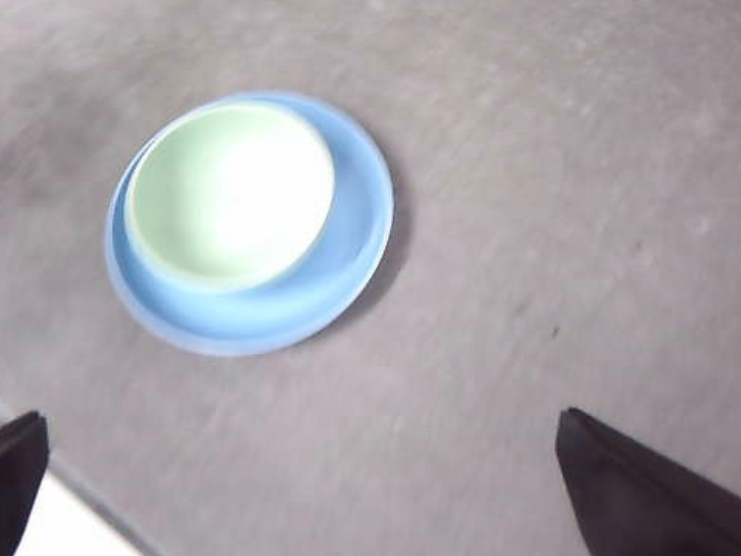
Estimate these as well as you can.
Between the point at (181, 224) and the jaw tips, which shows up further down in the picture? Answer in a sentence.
The jaw tips are further down in the picture.
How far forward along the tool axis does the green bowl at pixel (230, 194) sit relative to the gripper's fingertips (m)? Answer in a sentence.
Measured along the approach axis, the fingertips are short of the green bowl at pixel (230, 194) by 0.37 m.
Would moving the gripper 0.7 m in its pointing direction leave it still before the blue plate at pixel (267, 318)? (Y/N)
N
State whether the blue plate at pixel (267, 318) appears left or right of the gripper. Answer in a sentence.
Measured against the claw, the blue plate at pixel (267, 318) lies left.
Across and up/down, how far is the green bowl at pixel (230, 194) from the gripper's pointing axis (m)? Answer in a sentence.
The alignment correction needed for the green bowl at pixel (230, 194) in the gripper frame is 0.05 m to the left and 0.06 m down.
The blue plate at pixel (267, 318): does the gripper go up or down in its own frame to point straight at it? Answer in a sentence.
In the end effector's frame, pointing straight at the blue plate at pixel (267, 318) requires the gripper to move down.
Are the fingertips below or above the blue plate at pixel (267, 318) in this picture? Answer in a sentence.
In the picture, the fingertips are below the blue plate at pixel (267, 318).
